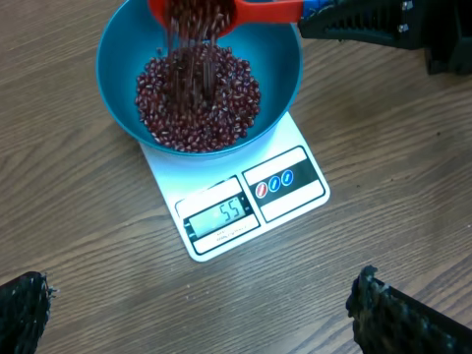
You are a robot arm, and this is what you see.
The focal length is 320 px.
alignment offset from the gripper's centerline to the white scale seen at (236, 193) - right: 3.2 centimetres and down: 8.0 centimetres
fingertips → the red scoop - 19.7 centimetres
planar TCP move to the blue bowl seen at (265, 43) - right: 5.8 centimetres and up: 5.3 centimetres
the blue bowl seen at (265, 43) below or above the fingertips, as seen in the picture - above
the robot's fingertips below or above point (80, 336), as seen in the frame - above
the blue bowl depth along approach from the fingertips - 25.9 centimetres
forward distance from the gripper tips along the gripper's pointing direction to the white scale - 20.5 centimetres
